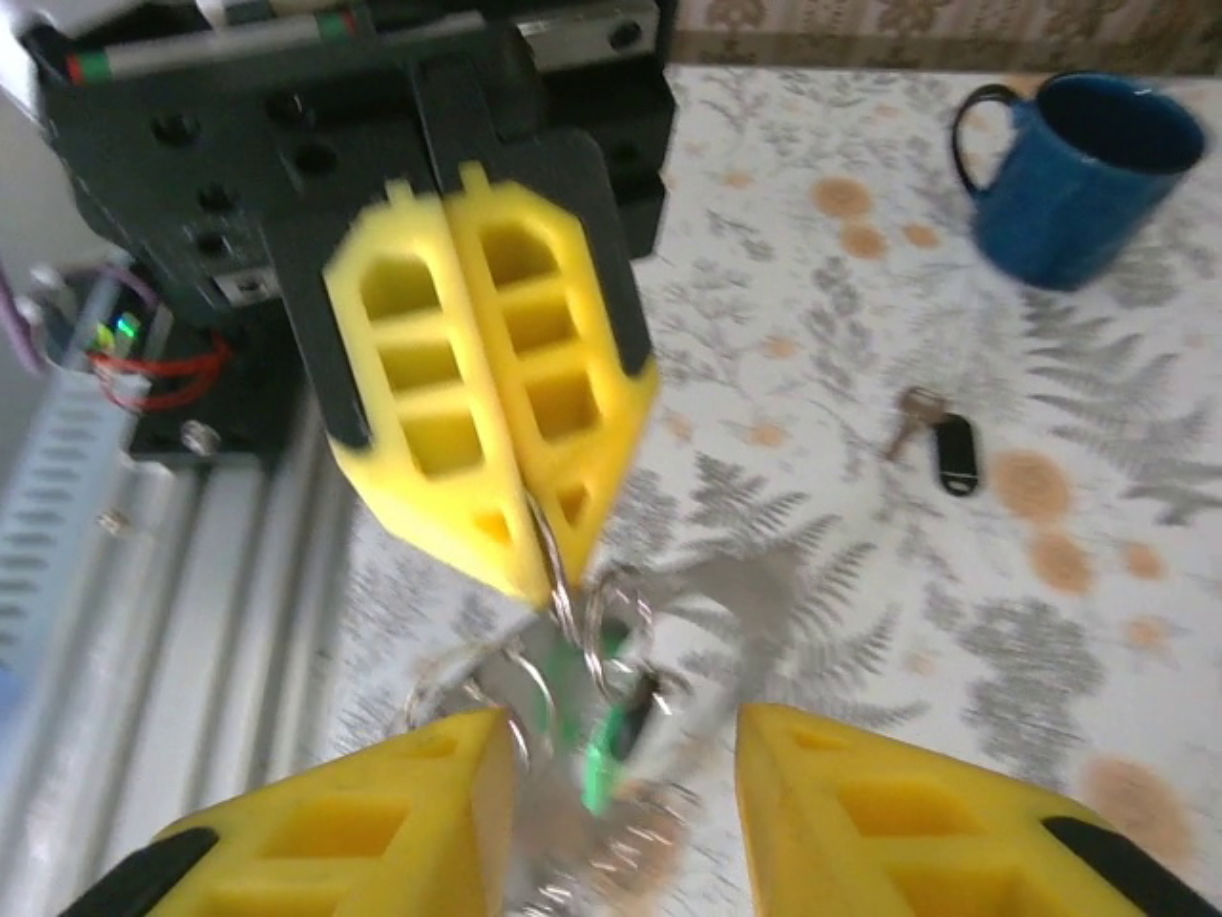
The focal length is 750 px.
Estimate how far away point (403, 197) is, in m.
0.111
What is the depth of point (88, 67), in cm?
10.2
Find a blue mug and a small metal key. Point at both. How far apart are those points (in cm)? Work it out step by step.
Blue mug: at (1066, 190), depth ≈ 38.0 cm
Small metal key: at (923, 409), depth ≈ 38.2 cm
Gap in the image plane ≈ 13.5 cm
Depth gap = 38.2 - 38.0 = 0.2 cm
Straight-line distance = sqrt(gap in the image plane^2 + depth gap^2) = sqrt(13.5^2 + 0.2^2) = 13.5 cm
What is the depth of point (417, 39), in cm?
11.6
